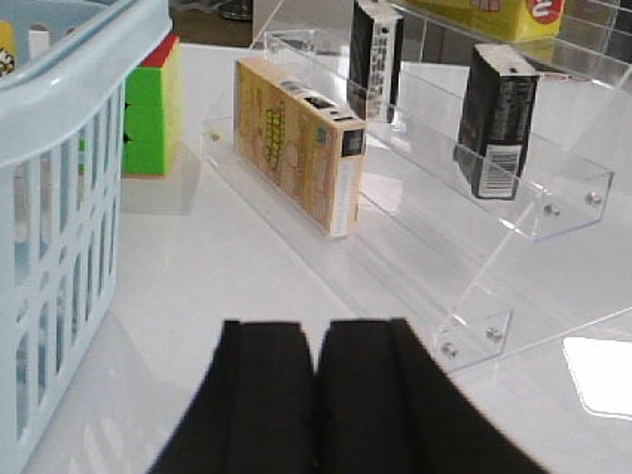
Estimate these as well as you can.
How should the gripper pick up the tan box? Grip it gently across its two broad faces and lift it straight up so it clears the clear plastic around it.
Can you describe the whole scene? Several small boxes, including a tan one and two dark ones, sit in clear plastic racks on a white surface. A light blue slatted basket stands on the left, with a green and red item behind it. A black gripper reaches in from the bottom of the view.
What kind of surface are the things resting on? They are on a smooth, white, slightly shiny surface.
between the point at x=494, y=122 and pixel x=543, y=315 which is further from camera I'd go with pixel x=543, y=315.
